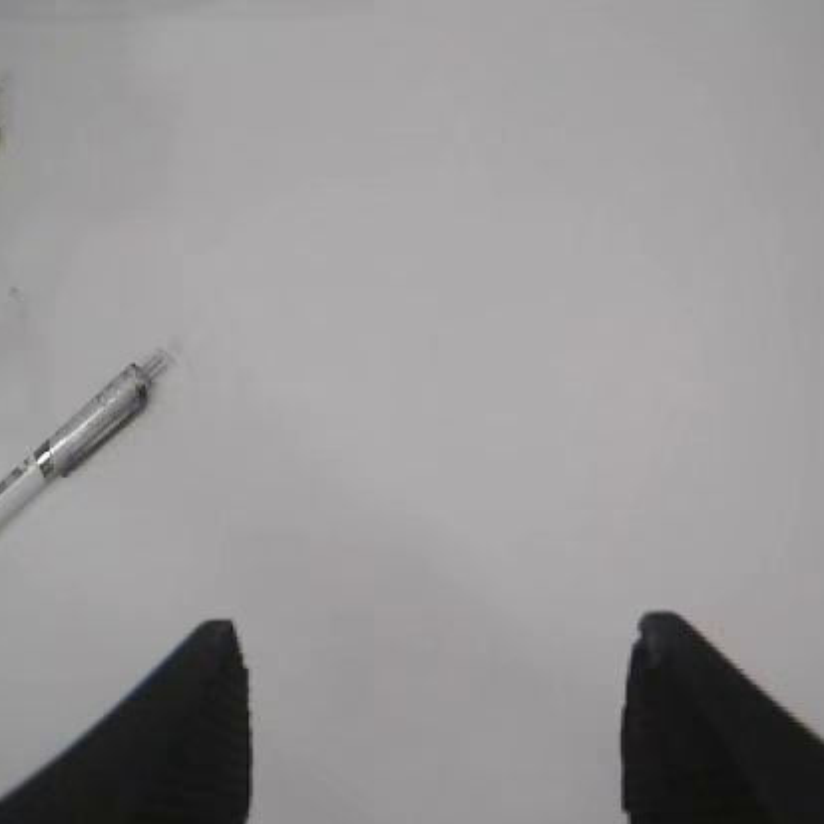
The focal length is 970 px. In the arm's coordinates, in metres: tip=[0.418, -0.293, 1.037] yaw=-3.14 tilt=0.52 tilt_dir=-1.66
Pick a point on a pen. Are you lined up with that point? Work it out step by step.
Pen: at (122, 399)
Spot straight below the gripper: (382, 566)
Gap right in the image ≈ -0.099 m
Gap up in the image ≈ 0.064 m
Image right, in the arm's axes = (cos(yaw), sin(yaw)) = (cos(-3.14), sin(-3.14)) = (-1.000, -0.002)
Image up, in the arm's axes = (-sin(yaw), cos(yaw)) = (0.002, -1.000)
Move = gap right * image right + gap up * image up = -0.099 * (-1.000, -0.002) + 0.064 * (0.002, -1.000) = (0.099, -0.064) m
Target = tip + move = (0.418, -0.293) + (0.099, -0.064) = (0.517, -0.357) m
Length of the move = sqrt(0.099^2 + (-0.064)^2) = 0.118 m
Lined up (within 0.02 m)? 0.118 >= 0.02, so no
